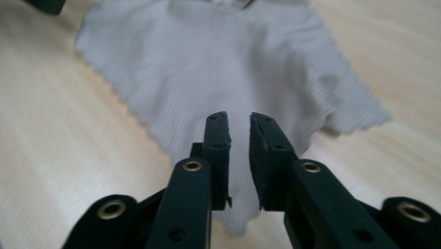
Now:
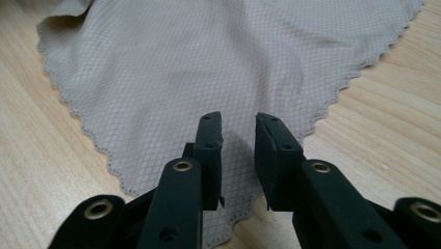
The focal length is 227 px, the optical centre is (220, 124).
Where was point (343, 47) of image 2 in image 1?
[343, 76]
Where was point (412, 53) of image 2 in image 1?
[397, 84]
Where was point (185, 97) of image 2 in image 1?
hidden
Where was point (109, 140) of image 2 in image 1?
[160, 142]
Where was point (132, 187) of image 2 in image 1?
hidden
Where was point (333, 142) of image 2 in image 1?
[329, 153]
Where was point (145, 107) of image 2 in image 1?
[185, 118]
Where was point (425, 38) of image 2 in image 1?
[410, 73]
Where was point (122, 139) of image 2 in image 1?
[169, 142]
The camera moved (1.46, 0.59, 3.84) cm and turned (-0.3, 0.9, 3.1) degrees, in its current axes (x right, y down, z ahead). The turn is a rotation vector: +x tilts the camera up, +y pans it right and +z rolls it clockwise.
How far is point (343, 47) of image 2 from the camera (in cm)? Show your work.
In image 1: (343, 76)
Lens distortion: small
With the camera's turn undone = (343, 76) rotated by (0.3, -0.9, -3.1) degrees = (336, 69)
Parallax in y = 69 - 47 = 22 px
Pixels from centre = 69 - 124 = -55 px
Depth = (focal length * move down - pixels from centre * move ahead) / parallax = (227 * 0.59 - (-55) * 3.84) / 22 = (133.93 - (-211.2)) / 22 = 345.13 / 22 = 15.7 cm
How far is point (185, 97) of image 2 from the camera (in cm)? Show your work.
In image 1: hidden, so can't triangulate
Depth by eye: about 13.2 cm
